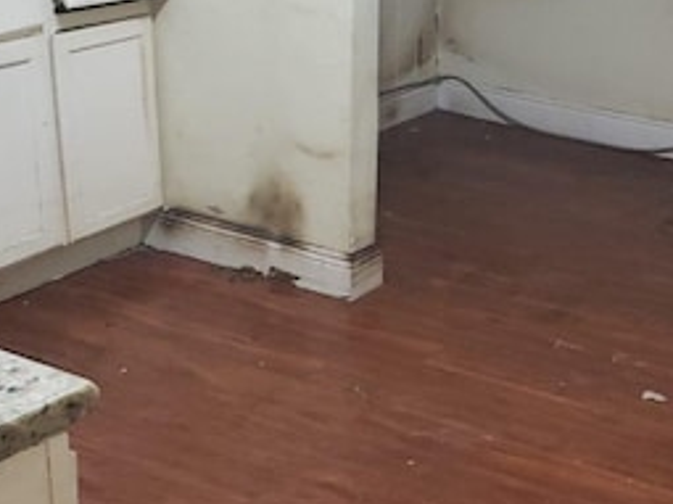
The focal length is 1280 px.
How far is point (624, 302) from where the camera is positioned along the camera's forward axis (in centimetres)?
339

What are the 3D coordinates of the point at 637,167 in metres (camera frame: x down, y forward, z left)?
(-0.30, 4.48, -1.07)

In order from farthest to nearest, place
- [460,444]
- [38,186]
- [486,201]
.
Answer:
[486,201]
[38,186]
[460,444]

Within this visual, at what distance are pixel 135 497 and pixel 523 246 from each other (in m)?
1.62

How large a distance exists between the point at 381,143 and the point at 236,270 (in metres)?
1.28

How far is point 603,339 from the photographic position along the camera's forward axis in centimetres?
318

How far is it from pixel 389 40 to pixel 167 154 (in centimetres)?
147

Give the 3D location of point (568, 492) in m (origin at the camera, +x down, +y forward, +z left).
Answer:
(0.48, 2.53, -0.46)

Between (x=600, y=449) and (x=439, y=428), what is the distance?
350 millimetres

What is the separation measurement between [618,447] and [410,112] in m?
2.52

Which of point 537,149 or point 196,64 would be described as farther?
point 537,149

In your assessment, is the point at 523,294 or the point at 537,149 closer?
the point at 523,294

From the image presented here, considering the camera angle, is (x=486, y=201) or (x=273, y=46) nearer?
(x=273, y=46)

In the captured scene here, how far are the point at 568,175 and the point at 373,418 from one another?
72.8 inches

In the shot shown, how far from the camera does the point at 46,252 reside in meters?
3.41

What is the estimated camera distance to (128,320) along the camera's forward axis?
3.29 meters

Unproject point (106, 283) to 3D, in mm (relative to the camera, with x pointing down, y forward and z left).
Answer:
(85, 3506, 600)

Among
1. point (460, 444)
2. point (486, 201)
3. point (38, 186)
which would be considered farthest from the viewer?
point (486, 201)

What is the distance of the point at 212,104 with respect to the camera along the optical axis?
3.48 meters

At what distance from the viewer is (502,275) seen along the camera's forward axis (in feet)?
11.7

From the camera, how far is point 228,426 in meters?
2.80

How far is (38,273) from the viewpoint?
11.4 ft

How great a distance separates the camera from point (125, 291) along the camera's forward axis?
3.46 metres
